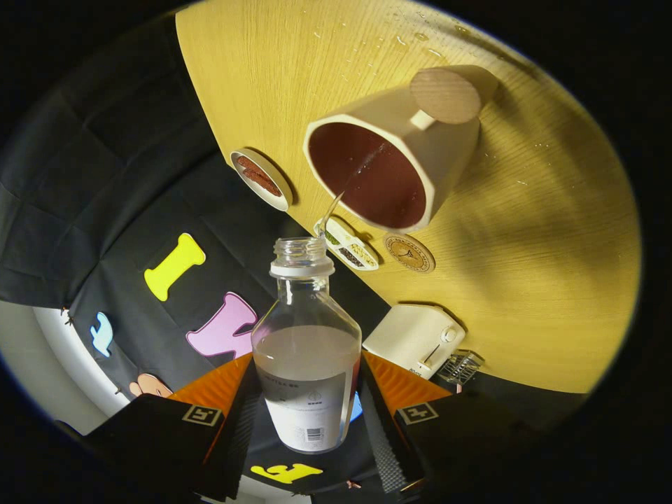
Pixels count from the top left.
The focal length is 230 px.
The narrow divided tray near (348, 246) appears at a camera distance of 48.2 centimetres.
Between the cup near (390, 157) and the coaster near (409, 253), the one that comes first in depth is the cup.
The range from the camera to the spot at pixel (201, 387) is 8.1 centimetres.
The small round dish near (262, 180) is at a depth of 55.3 centimetres.
